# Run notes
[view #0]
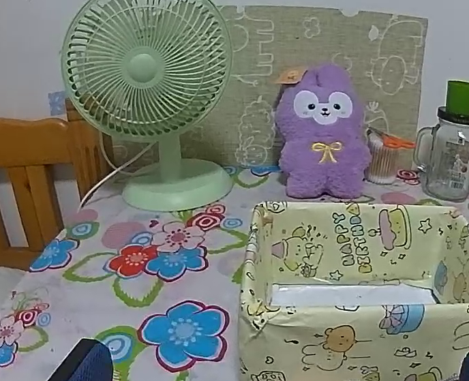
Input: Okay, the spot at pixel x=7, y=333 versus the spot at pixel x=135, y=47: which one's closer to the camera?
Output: The spot at pixel x=7, y=333
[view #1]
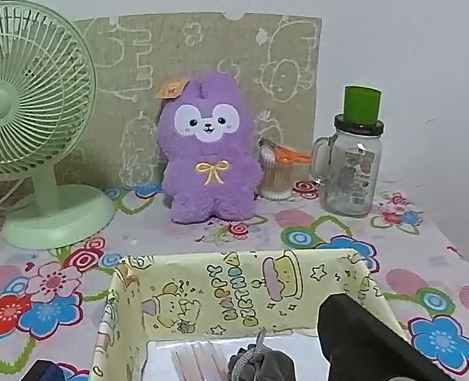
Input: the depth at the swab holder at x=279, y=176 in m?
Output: Approximately 0.609 m
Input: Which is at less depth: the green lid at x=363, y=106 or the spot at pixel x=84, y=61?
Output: The spot at pixel x=84, y=61
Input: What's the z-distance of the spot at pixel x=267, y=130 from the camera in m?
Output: Approximately 0.665 m
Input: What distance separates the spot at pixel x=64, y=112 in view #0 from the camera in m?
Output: Approximately 0.737 m
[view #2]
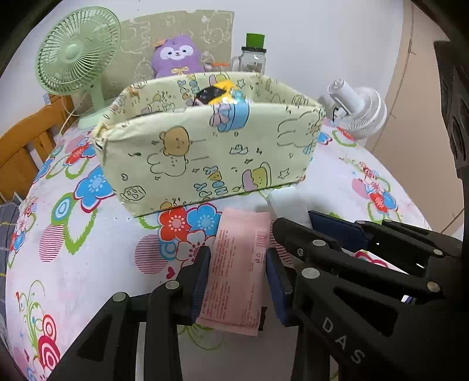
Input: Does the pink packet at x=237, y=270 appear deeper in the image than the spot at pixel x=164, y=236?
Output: No
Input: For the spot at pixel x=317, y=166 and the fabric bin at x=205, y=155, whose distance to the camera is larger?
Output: The spot at pixel x=317, y=166
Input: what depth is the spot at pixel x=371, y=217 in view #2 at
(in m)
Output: Approximately 0.184 m
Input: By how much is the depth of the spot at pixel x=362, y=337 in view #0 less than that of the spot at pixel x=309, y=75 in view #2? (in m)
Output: 0.340 m
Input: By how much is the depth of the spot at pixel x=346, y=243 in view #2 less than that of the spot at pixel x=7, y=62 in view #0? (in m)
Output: 0.606 m
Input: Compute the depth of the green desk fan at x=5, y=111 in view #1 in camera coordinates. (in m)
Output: Approximately 0.367 m
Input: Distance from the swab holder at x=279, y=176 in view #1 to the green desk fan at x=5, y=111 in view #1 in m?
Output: Approximately 0.395 m
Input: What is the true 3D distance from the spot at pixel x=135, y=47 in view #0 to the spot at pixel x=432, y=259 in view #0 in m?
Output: Approximately 0.404 m
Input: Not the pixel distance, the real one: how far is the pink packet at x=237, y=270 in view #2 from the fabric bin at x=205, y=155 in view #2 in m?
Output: Approximately 0.084 m
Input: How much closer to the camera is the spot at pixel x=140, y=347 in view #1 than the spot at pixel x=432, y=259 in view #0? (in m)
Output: 0.075 m
